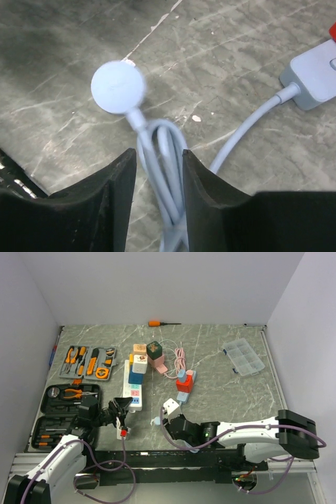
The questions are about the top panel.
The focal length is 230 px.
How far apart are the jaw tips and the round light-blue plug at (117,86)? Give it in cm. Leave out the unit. 5.2
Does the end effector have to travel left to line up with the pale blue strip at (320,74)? no
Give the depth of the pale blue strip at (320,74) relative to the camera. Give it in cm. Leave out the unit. 18.3
